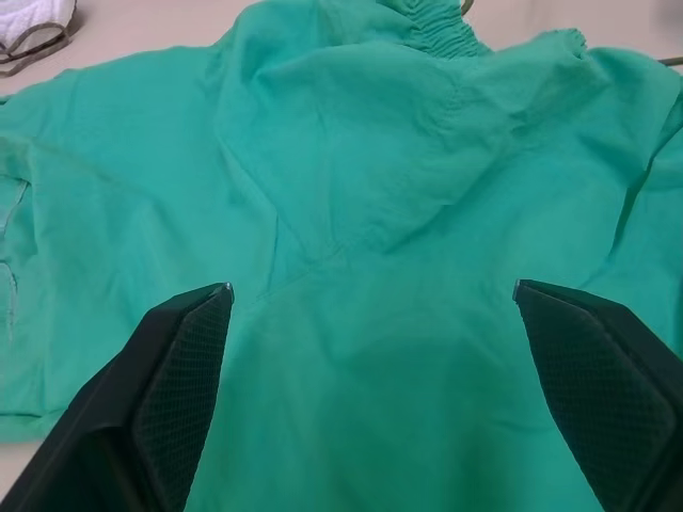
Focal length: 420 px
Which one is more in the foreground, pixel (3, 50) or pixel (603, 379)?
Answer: It looks like pixel (603, 379) is nearer.
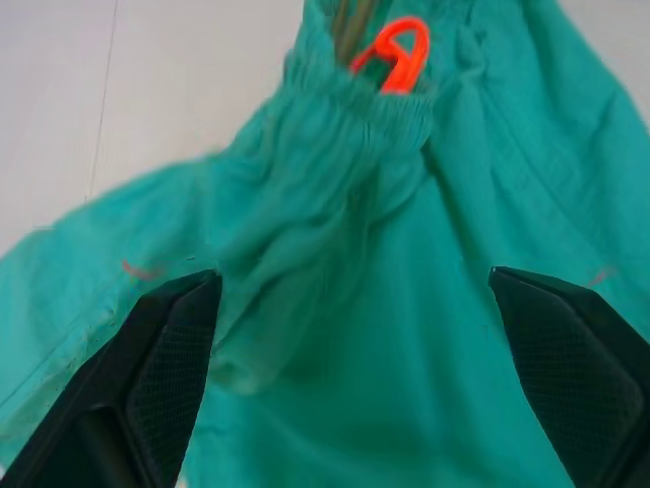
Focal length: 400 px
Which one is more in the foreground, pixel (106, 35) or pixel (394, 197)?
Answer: It looks like pixel (394, 197) is nearer.
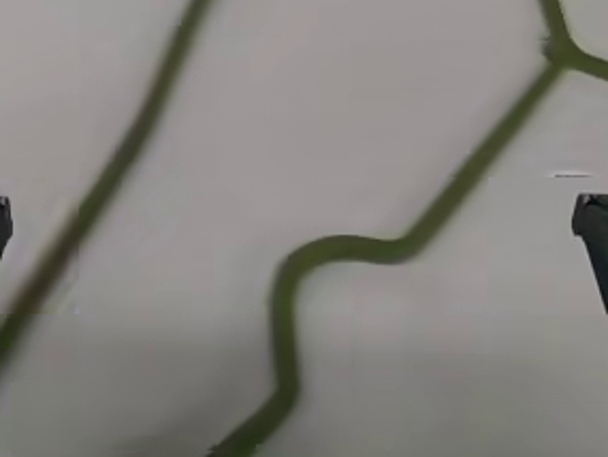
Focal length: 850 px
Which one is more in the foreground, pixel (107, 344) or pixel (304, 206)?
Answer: It looks like pixel (107, 344) is nearer.
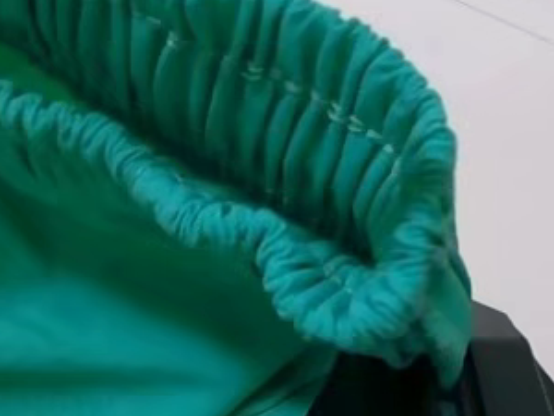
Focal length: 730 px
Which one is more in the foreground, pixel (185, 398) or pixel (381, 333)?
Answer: It looks like pixel (381, 333) is nearer.
